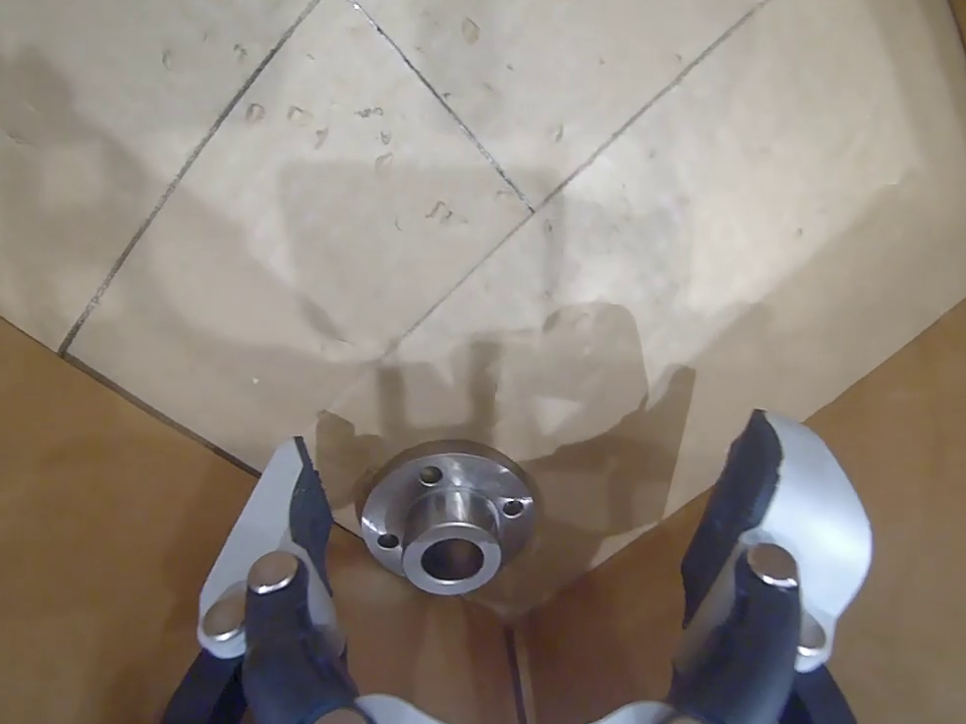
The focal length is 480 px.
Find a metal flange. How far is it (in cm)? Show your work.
Position in the image: (451, 521)
Opposite edges: (395, 457), (499, 568)
Span in the image = sqrt((499 - 395)^2 + (568 - 457)^2) = 152 px
Physical span ≈ 5.5 cm
Depth = focal length * physical span / span in the image = 480 * 5.5 / 152 = 17.4 cm
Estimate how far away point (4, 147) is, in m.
0.11
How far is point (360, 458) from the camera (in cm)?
16.7
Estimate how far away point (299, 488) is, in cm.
10.5
